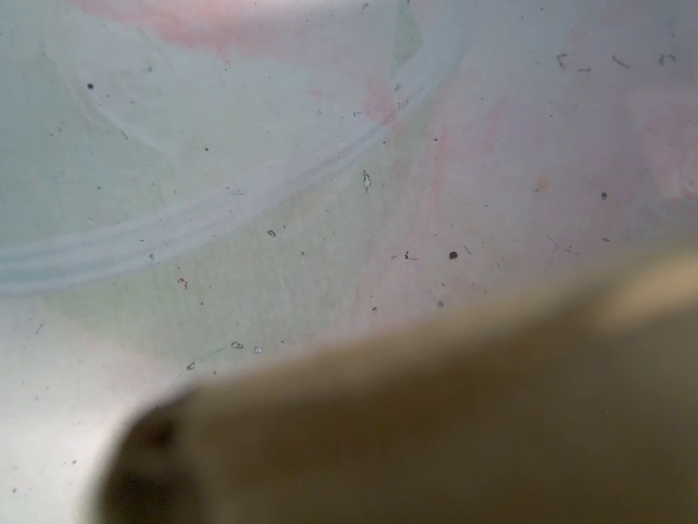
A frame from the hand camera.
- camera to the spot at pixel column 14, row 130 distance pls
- 120 mm
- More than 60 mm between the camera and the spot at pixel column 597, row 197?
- yes
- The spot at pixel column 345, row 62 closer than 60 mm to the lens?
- no
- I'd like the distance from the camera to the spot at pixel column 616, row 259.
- 149 mm
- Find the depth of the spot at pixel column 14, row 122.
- 120 mm
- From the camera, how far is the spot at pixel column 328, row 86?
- 136 mm
